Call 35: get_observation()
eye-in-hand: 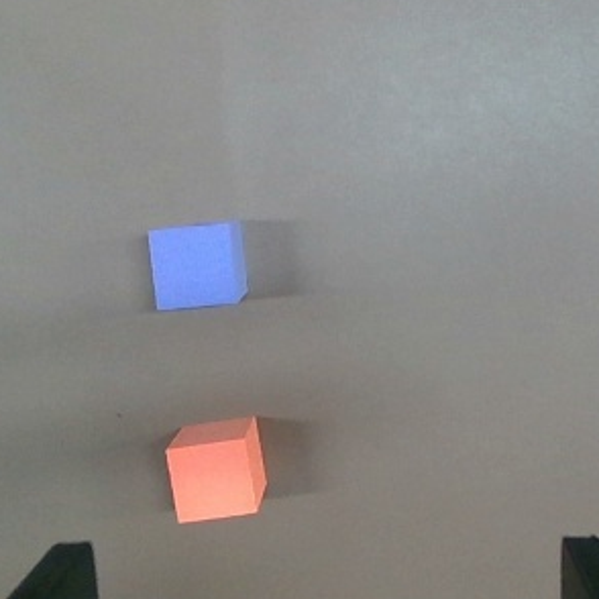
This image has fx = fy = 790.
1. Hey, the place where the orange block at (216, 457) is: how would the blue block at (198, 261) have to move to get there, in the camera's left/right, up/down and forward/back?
0.8 cm right, 14.9 cm down, 2.4 cm forward.
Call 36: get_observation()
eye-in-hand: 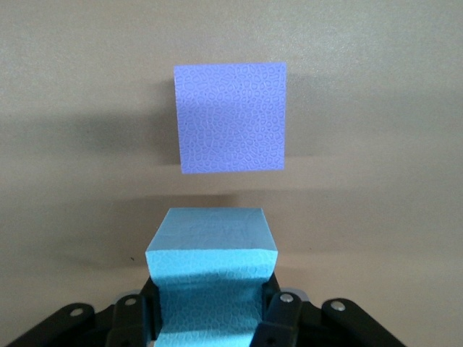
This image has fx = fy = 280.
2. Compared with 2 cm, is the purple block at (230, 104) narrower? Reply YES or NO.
NO.
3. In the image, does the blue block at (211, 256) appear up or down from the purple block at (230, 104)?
Down.
